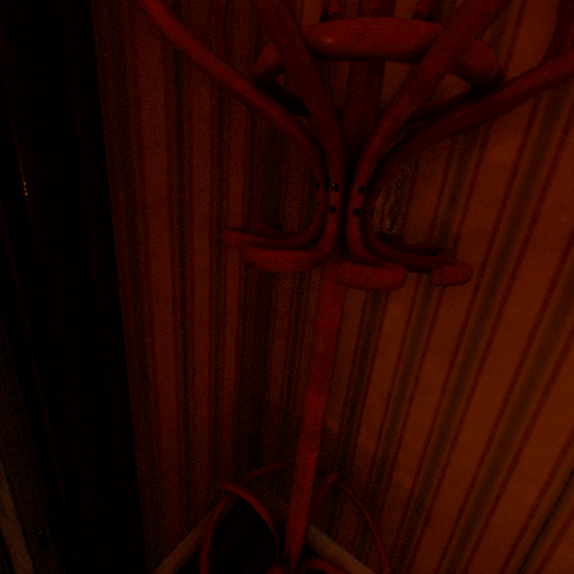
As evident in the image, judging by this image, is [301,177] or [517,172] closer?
[517,172]

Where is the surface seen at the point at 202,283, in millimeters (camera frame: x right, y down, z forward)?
(-314, -12, 1062)

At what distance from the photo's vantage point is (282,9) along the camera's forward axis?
0.97 ft

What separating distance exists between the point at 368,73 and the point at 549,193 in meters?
0.59

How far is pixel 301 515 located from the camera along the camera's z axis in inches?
32.9

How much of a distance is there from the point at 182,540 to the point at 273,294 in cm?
126

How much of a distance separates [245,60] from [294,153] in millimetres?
331

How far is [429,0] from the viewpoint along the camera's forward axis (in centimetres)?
63

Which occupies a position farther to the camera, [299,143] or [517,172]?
[517,172]

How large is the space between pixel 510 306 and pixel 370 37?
2.64ft

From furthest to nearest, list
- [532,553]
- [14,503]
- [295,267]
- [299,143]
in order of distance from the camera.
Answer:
1. [532,553]
2. [14,503]
3. [299,143]
4. [295,267]

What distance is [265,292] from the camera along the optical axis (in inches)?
52.8

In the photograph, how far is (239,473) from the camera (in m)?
1.67

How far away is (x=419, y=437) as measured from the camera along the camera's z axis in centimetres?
106

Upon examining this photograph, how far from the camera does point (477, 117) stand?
428 mm

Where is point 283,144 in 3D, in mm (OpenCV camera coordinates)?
(-12, -554, 1119)

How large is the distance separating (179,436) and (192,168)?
3.39 ft

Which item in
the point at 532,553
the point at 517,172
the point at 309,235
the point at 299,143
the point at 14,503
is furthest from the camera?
the point at 532,553

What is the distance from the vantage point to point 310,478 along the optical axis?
0.79 m

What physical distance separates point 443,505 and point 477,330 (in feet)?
2.30

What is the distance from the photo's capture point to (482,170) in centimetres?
79

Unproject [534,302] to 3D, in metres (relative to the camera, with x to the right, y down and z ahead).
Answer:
(0.68, 0.04, 0.79)

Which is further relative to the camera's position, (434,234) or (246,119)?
(246,119)
